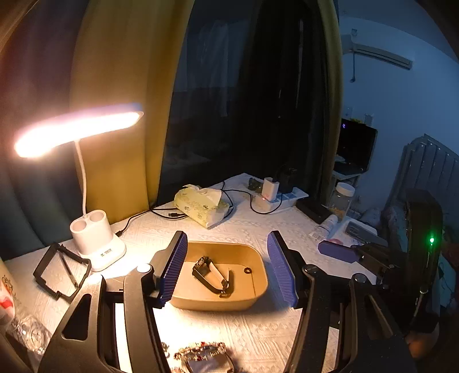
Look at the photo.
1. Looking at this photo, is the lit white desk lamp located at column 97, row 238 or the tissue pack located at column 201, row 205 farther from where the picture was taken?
the tissue pack
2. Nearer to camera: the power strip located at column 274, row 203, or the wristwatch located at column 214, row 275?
the wristwatch
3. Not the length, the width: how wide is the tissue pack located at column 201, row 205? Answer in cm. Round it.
9 cm
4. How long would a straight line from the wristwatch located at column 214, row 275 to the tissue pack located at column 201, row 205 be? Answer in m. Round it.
0.17 m
